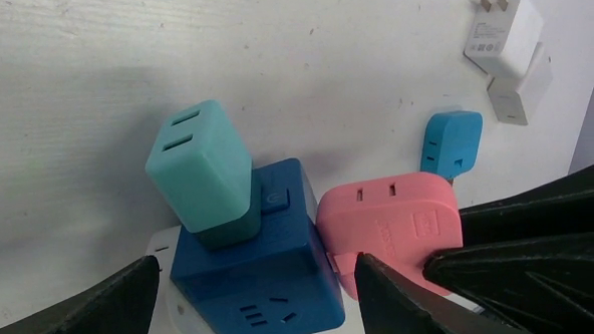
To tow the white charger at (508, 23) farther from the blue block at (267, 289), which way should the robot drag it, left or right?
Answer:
Right.
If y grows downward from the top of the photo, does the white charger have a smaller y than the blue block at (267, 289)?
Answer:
Yes.
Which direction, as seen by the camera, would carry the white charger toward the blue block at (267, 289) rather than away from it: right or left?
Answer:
Left.
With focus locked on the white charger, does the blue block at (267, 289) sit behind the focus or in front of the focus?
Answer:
In front of the focus.
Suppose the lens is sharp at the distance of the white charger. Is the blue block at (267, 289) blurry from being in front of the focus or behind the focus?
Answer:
In front of the focus.
